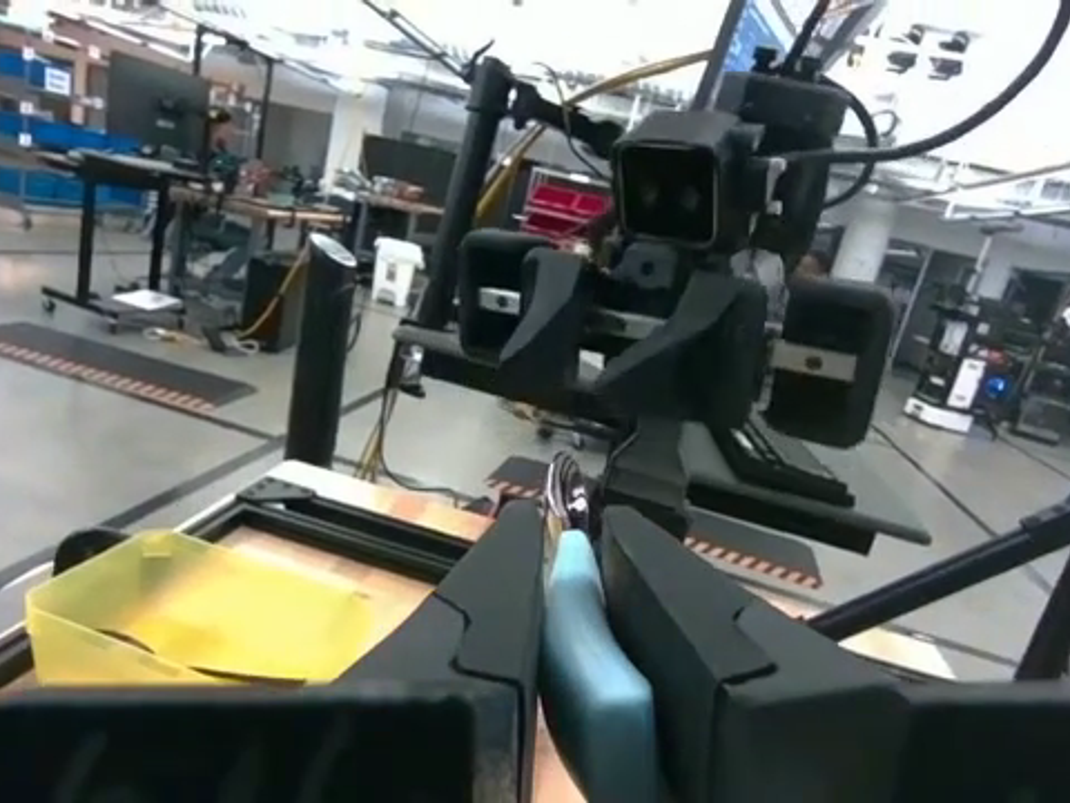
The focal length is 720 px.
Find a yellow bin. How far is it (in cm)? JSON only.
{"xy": [174, 612], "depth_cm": 53.7}
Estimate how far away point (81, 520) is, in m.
2.254
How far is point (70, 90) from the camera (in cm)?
501.2
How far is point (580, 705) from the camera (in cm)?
7.5
